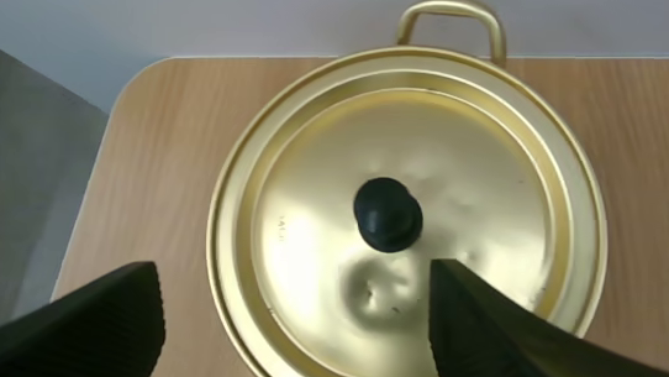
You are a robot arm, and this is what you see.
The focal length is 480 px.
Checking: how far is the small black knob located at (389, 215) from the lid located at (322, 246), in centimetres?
about 4.3 cm

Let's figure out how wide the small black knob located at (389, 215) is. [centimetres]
about 2.5 cm

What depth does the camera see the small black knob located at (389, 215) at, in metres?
about 0.181 m

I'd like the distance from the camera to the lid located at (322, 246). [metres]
about 0.210 m

